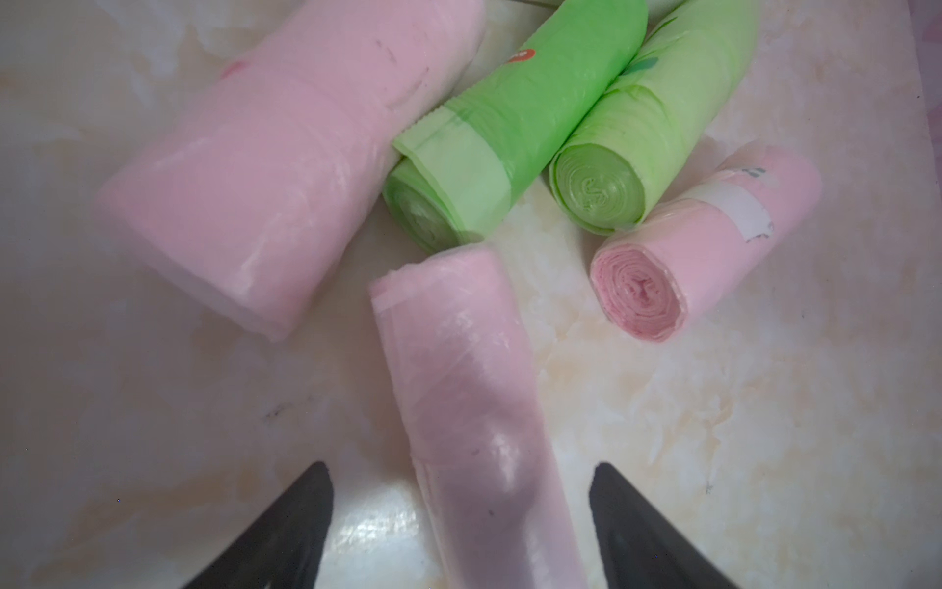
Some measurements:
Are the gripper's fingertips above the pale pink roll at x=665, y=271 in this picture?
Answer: No.
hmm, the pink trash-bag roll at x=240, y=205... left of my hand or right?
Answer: Left.
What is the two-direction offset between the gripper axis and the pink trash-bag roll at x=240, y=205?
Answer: 0.054 meters left, then 0.069 meters up.
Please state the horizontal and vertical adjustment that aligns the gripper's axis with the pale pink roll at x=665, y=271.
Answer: 0.084 meters right, then 0.034 meters up.
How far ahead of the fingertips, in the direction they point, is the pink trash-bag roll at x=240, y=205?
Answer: 0.020 meters.
